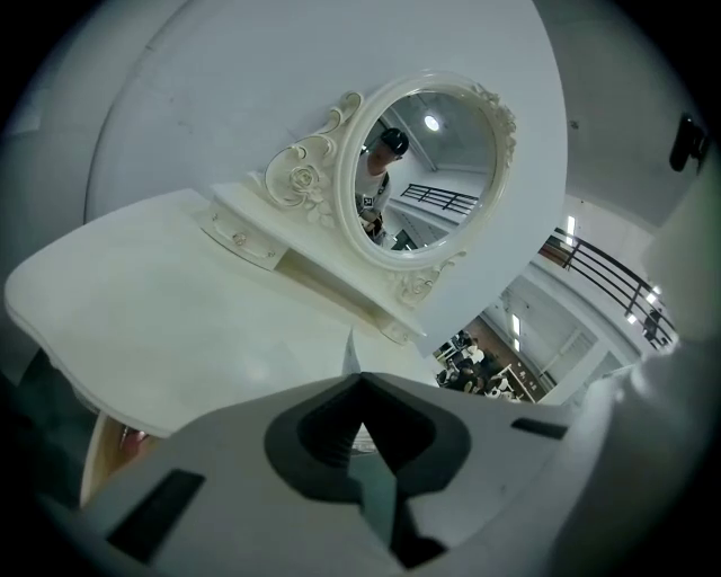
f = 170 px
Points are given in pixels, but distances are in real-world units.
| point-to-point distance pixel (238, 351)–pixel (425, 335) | 59.5 cm |
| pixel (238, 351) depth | 17.9 cm |
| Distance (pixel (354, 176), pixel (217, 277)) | 35.6 cm |
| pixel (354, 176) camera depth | 36.2 cm |
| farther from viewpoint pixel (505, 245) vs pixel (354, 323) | pixel (505, 245) |
